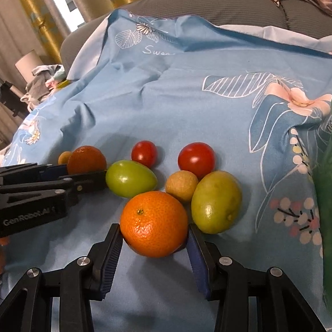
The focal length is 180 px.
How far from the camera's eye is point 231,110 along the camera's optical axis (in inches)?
7.46

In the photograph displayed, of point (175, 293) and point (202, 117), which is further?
point (202, 117)

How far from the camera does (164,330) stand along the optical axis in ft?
0.26

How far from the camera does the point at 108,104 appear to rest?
251mm

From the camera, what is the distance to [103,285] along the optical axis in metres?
0.06

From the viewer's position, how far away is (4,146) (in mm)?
1636

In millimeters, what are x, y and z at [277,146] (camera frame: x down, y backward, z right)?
(-19, -134, 99)

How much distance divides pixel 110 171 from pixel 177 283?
10.6 cm

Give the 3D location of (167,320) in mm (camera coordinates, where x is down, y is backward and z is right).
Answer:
(101, -83, 3)

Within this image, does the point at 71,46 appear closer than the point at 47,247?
No

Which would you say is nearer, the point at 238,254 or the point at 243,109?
the point at 238,254

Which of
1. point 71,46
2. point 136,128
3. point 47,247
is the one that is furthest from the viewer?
point 71,46

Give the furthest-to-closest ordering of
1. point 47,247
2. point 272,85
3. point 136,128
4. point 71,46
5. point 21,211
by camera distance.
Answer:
1. point 71,46
2. point 136,128
3. point 272,85
4. point 47,247
5. point 21,211

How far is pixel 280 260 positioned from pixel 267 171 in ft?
0.26

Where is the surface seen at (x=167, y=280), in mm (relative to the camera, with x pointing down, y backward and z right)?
(79, -104, 2)

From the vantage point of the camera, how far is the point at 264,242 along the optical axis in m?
0.10

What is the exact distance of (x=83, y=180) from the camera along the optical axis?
14.1cm

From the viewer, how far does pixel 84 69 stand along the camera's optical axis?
49.8cm

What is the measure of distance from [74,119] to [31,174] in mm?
126

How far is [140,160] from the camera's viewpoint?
164 mm

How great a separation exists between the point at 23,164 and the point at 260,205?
0.24 metres

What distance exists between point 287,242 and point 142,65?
345mm

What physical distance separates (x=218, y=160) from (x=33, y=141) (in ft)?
1.21
